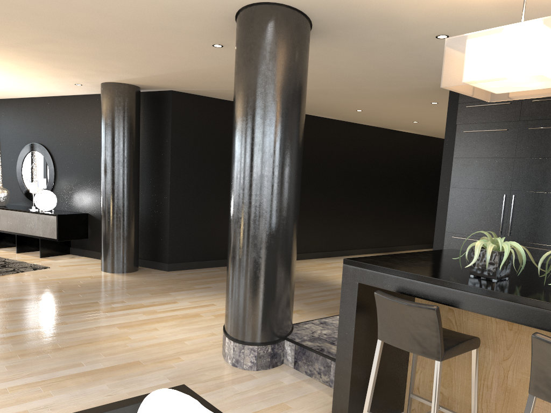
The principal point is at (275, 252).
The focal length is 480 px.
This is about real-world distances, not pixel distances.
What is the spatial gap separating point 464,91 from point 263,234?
167 cm

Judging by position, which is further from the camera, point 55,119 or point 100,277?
point 55,119

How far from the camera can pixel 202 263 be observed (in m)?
7.79

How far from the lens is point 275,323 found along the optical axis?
12.4ft

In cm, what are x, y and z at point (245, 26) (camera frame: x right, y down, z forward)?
(-22, -165, 348)

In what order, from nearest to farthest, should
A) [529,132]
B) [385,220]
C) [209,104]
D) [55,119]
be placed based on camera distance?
[529,132]
[209,104]
[55,119]
[385,220]

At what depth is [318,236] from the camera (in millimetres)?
9433

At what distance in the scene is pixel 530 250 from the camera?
4931mm

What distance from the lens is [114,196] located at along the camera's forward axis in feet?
22.7

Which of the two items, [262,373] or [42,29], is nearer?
[262,373]

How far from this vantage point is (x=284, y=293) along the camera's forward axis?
3820mm

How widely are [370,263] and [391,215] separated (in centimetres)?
849

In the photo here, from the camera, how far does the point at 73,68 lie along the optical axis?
231 inches

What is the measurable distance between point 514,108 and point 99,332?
4.76 meters

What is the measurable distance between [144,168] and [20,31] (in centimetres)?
312

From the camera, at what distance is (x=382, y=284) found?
2.57 metres

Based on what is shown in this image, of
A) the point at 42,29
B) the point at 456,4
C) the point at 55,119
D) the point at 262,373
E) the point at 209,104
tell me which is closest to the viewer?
the point at 456,4

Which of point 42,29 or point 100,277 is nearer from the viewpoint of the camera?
point 42,29

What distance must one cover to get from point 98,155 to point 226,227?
2.42 m

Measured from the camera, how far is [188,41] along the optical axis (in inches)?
175

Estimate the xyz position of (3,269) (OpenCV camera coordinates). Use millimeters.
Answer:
(-3917, 255, 6841)

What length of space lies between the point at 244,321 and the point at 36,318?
239 centimetres

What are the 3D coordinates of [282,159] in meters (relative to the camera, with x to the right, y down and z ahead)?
(0.05, -0.69, 3.58)
